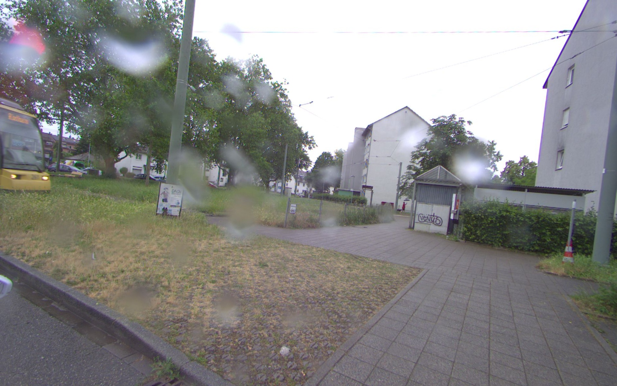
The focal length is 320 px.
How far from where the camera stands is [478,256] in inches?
375

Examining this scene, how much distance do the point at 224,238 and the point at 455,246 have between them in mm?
7942

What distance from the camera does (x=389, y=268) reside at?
6.90 meters

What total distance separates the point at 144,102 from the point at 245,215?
1316 cm

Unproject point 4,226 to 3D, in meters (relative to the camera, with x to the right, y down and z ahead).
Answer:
(-5.95, 0.47, 6.18)

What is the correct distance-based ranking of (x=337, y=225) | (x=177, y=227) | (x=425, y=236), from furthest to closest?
1. (x=337, y=225)
2. (x=425, y=236)
3. (x=177, y=227)

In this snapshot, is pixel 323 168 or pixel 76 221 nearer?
pixel 76 221

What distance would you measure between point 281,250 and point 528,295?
5.02 meters

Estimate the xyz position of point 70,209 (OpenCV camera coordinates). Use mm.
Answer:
(-5612, 180, 7429)

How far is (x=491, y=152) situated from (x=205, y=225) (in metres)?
69.3

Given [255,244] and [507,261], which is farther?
[507,261]

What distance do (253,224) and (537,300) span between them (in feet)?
29.7

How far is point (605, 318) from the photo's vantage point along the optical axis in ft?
16.4

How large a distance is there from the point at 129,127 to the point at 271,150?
22.8m

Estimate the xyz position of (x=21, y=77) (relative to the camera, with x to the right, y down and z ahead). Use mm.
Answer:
(-23874, -9906, 26252)

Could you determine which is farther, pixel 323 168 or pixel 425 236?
pixel 323 168

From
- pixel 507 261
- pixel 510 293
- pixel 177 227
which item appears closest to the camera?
pixel 510 293

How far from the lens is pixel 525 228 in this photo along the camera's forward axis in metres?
11.5

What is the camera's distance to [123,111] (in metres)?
23.0

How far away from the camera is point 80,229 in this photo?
6.68 metres

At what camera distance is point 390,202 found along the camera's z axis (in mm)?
54711

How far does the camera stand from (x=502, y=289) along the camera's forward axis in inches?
237

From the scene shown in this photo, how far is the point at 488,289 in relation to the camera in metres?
5.97
